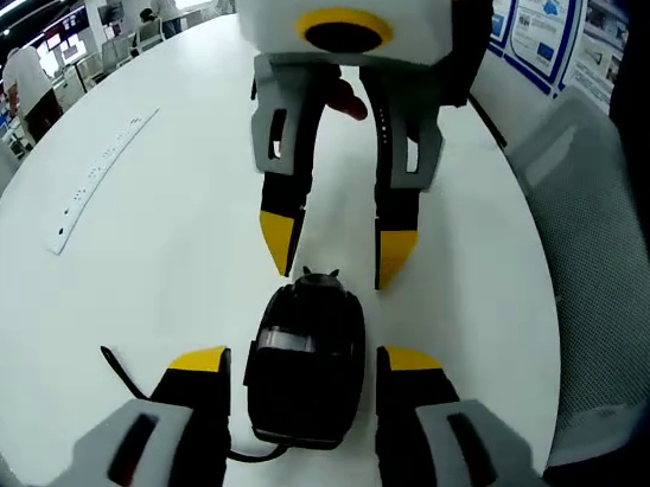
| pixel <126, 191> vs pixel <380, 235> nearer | pixel <380, 235> |
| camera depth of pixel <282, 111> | 12.0 cm |
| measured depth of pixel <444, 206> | 23.1 cm |
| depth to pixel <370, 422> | 13.4 cm |
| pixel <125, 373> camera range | 12.9 cm |
